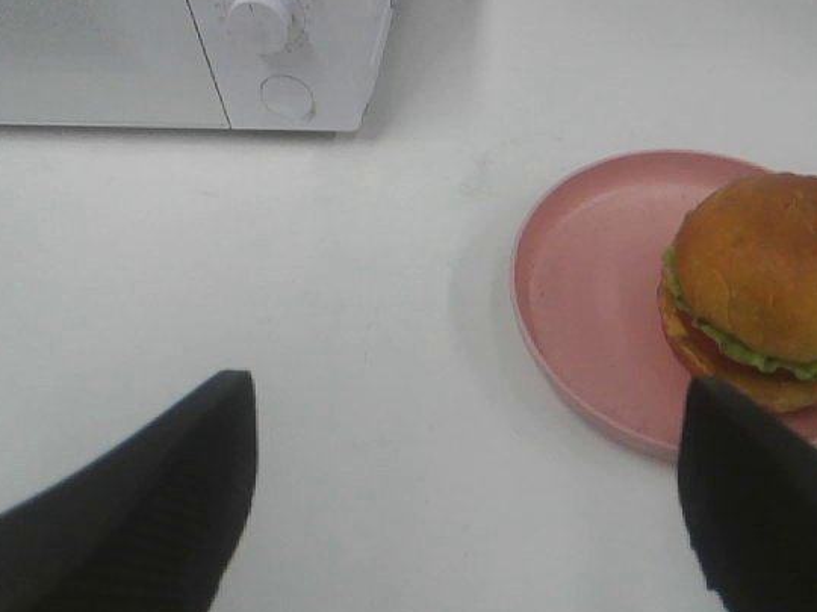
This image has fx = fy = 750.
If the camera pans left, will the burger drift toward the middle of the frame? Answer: No
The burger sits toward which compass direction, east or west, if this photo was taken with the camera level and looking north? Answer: East
